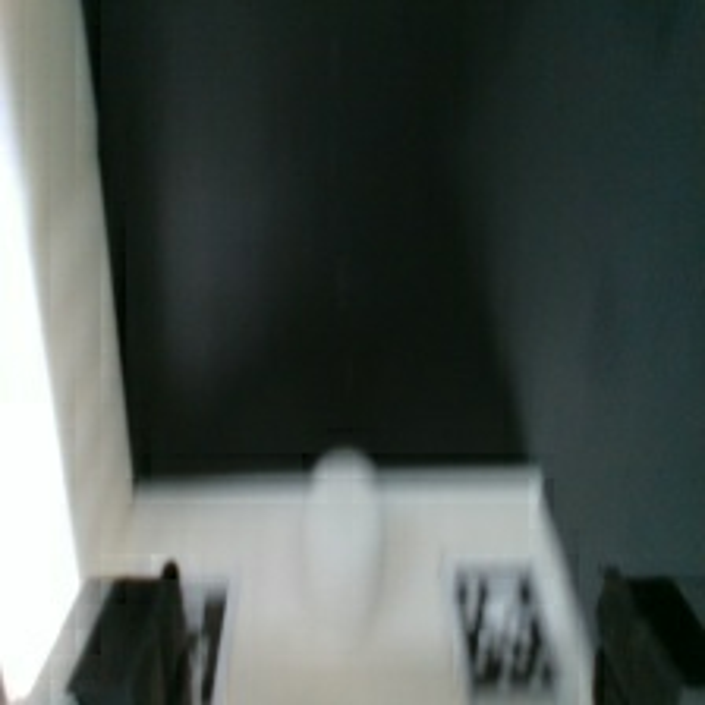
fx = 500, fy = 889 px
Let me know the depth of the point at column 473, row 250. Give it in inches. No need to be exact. Approximately 5 inches.
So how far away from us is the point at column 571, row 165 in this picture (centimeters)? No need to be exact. Approximately 12 centimeters.
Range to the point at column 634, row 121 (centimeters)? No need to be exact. Approximately 12 centimeters.
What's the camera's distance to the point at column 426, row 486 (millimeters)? Approximately 135 millimeters.
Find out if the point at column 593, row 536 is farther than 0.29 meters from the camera Nope.
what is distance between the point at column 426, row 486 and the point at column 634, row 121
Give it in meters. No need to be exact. Approximately 0.07 meters.
